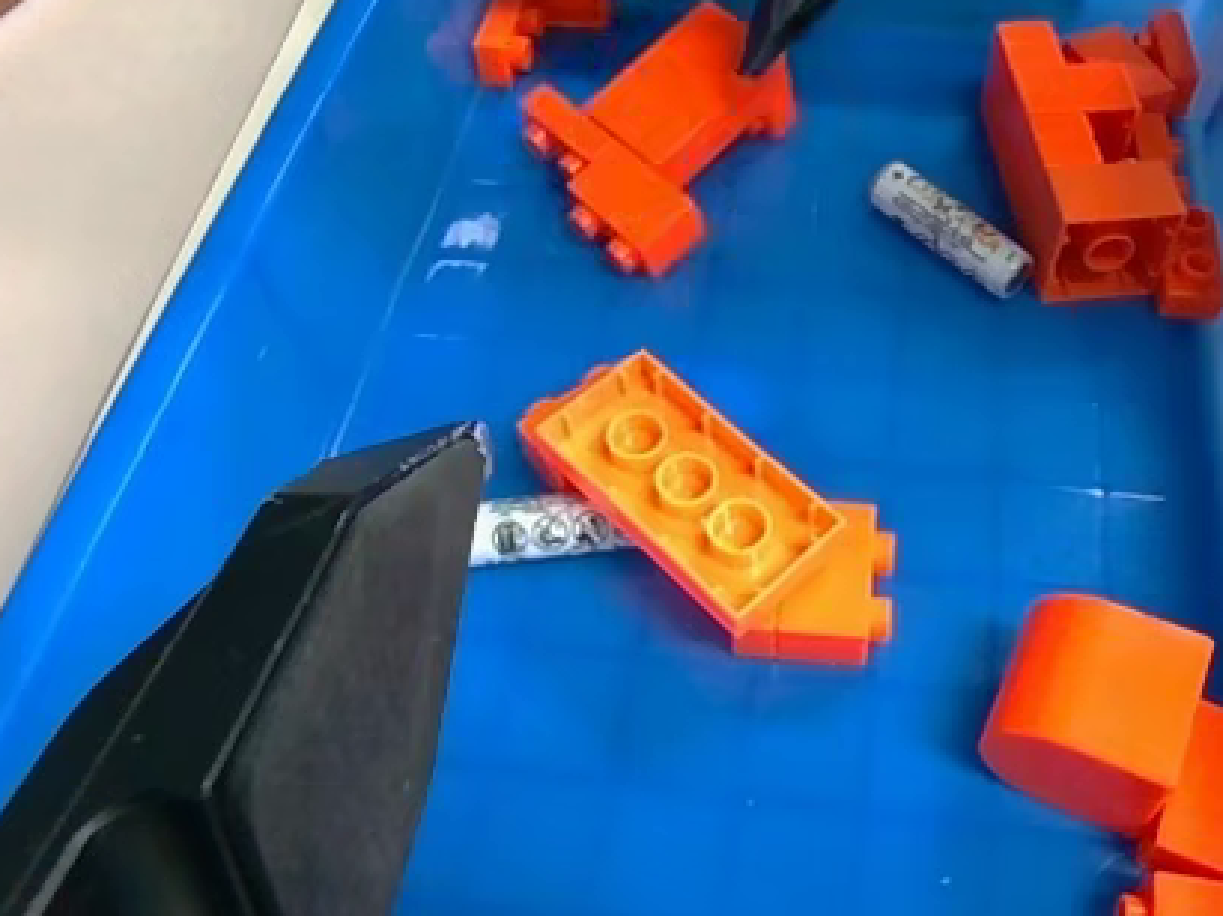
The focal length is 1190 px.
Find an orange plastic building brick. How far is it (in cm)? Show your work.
Location: (1099, 699)
Endpoints: (1061, 808), (1136, 610)
Span in pixels = √((1136 − 1061)² + (808 − 610)²) = 212 px
True span ≈ 3.7 cm
Depth = focal length × true span ÷ span in pixels = 1190 × 3.7 ÷ 212 = 20.8 cm
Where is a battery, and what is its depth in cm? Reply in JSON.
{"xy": [941, 222], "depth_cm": 27.9}
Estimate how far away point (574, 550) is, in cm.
23.5
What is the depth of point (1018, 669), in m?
0.201
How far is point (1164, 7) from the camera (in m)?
0.327
